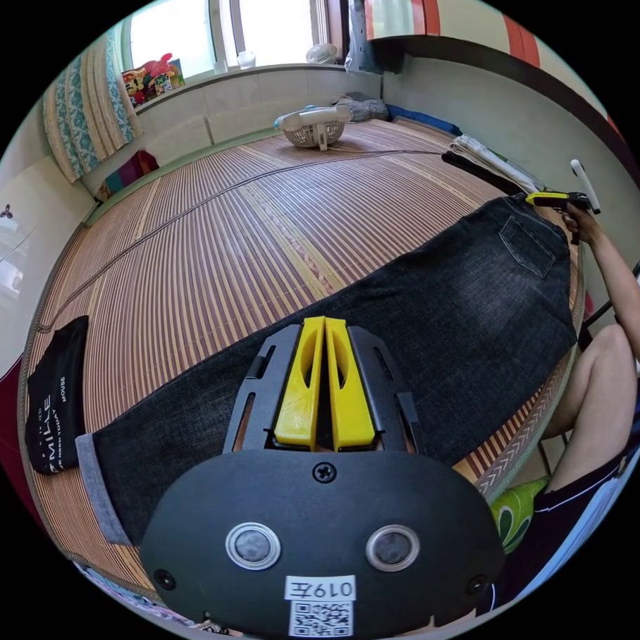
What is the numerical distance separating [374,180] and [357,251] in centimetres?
38.6

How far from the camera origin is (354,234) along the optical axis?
1.307ft

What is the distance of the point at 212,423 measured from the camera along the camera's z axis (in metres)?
0.217

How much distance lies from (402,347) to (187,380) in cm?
31.3

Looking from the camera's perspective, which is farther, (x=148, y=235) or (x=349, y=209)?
(x=148, y=235)

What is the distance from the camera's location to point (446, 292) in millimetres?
311

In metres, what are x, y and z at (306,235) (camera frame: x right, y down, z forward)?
(-0.028, -0.181, 0.400)

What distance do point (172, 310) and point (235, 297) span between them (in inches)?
5.62

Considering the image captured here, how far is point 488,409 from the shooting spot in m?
0.217

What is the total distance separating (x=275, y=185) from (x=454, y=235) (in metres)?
0.537

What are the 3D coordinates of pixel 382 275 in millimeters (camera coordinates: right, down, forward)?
(104, -73, 316)

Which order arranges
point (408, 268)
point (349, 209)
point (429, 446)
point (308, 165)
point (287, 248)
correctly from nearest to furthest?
1. point (429, 446)
2. point (408, 268)
3. point (287, 248)
4. point (349, 209)
5. point (308, 165)

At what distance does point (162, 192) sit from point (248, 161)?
516mm

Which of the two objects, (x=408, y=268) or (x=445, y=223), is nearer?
(x=408, y=268)

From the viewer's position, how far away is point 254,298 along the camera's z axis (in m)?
0.323

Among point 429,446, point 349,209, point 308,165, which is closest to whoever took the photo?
point 429,446

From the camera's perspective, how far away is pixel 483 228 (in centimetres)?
39.5

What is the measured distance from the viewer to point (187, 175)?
81.5cm

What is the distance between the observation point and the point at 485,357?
10.03 inches

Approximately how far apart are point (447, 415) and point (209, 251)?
0.545 m

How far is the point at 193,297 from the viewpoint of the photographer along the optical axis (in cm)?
33.7

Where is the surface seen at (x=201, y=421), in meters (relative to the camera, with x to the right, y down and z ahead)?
(-0.157, 0.136, 0.218)

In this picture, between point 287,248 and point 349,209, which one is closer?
point 287,248
